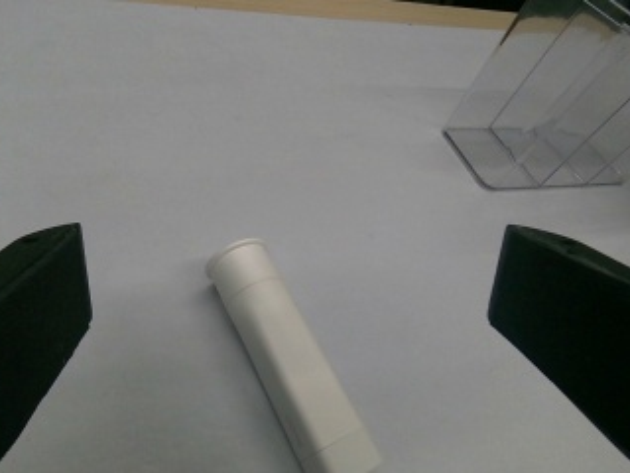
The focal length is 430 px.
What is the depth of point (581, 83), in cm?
20.6
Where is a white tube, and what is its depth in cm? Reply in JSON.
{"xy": [292, 367], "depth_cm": 14.6}
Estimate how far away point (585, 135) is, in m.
0.24
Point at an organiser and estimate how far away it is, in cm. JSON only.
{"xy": [575, 109], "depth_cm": 22.0}
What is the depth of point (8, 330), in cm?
6.5
